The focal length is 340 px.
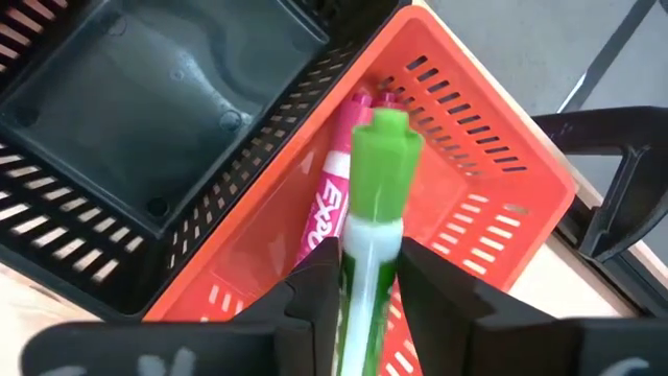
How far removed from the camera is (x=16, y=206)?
0.374 feet

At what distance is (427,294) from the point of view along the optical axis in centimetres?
7.8

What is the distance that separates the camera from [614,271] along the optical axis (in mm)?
218

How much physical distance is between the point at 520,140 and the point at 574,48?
4.750ft

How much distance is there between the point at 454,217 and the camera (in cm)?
19.2

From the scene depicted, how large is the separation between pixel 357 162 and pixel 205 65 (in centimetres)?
10.6

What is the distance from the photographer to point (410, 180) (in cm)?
9.0

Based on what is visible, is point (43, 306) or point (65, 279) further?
point (43, 306)

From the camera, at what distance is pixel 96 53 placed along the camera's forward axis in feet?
0.470

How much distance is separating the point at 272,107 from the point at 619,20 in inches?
66.84

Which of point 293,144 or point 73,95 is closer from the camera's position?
point 293,144

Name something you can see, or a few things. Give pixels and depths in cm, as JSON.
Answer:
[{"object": "pink marker", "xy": [329, 209], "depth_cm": 15.3}, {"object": "green marker", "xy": [381, 166], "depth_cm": 8.6}, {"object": "orange bin", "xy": [491, 179], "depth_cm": 18.0}]

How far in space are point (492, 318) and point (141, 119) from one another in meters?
0.157

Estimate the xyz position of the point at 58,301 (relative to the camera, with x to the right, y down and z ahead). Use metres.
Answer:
(-0.125, 0.051, 0.152)

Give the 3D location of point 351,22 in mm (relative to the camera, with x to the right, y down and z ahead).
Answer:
(7, -73, 147)

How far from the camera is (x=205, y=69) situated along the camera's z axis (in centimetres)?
15.6

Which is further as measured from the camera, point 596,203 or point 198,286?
point 596,203

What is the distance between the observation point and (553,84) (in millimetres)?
1230
